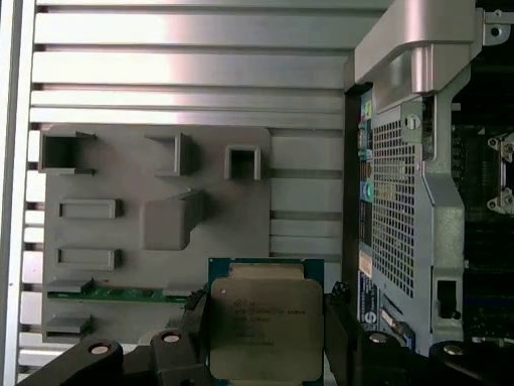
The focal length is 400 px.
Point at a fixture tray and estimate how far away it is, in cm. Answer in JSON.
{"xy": [154, 217], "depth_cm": 24.1}
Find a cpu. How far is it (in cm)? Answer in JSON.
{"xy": [264, 326], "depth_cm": 15.1}
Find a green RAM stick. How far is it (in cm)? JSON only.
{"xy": [114, 291], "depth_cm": 36.4}
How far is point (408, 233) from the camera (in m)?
0.244
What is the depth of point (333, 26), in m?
0.387
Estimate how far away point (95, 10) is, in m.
0.400
